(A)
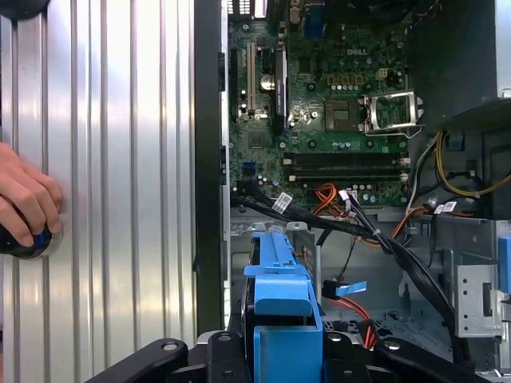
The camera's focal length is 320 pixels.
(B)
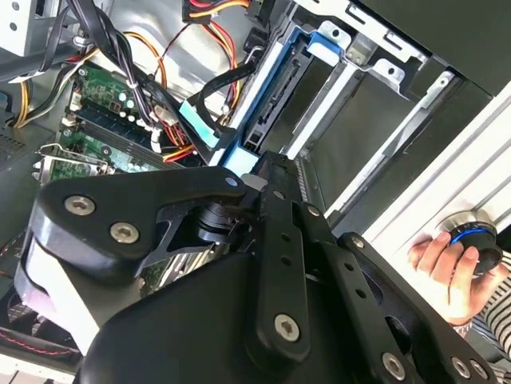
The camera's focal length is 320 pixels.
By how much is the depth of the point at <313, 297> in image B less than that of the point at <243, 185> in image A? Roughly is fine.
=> 283 millimeters
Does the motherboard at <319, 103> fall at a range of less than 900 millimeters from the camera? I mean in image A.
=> yes
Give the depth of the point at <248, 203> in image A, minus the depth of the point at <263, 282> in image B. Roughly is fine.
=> 285 millimeters
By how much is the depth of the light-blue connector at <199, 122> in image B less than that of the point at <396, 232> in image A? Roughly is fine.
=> 221 millimeters
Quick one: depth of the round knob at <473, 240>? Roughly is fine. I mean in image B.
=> 377 millimeters
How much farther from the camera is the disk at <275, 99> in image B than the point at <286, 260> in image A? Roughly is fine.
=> 30 millimeters
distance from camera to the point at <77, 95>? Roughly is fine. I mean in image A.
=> 421 millimeters
